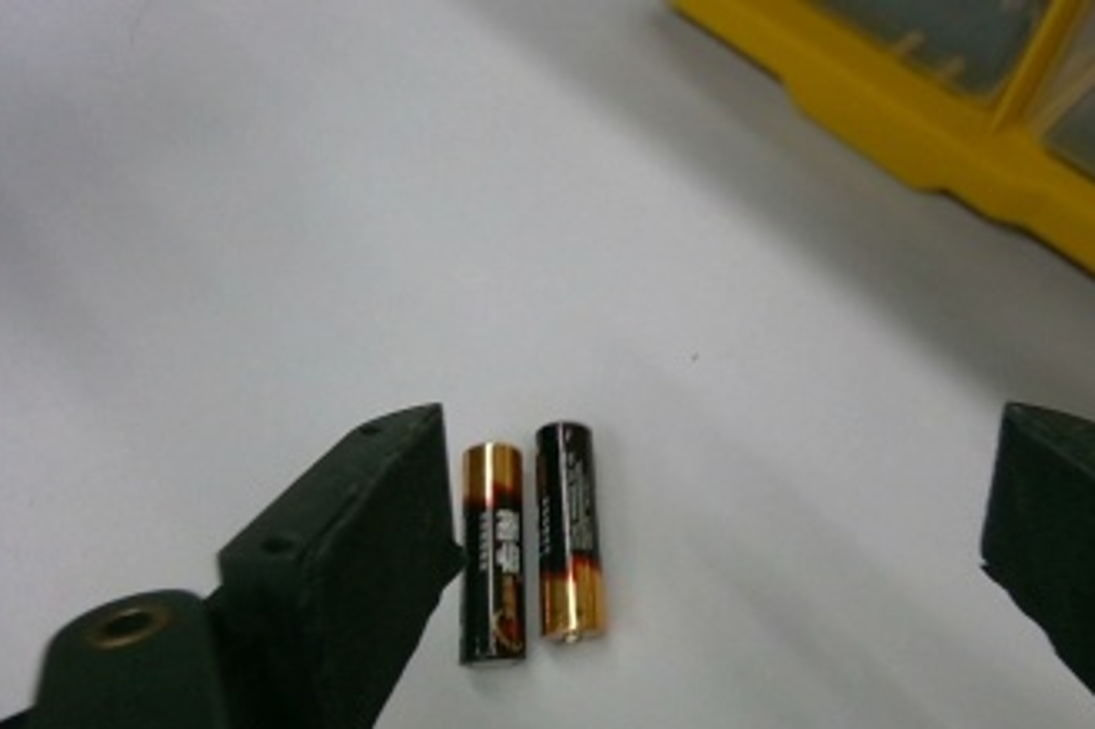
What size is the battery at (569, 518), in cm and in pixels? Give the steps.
True size: about 4.8 cm
Edge pixels: (566, 423), (573, 640)
Size in pixels = sqrt((573 - 566)^2 + (640 - 423)^2) = 217 px
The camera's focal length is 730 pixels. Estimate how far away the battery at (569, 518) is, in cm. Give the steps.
Distance = focal length * true size / size in pixels = 730 * 4.8 / 217 = 16.1 cm
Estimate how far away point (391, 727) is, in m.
0.151
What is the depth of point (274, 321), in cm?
19.9
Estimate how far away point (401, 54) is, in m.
0.250
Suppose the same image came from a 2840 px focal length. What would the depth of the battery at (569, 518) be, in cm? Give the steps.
Distance = focal length * true size / size in pixels = 2840 * 4.8 / 217 = 62.8 cm
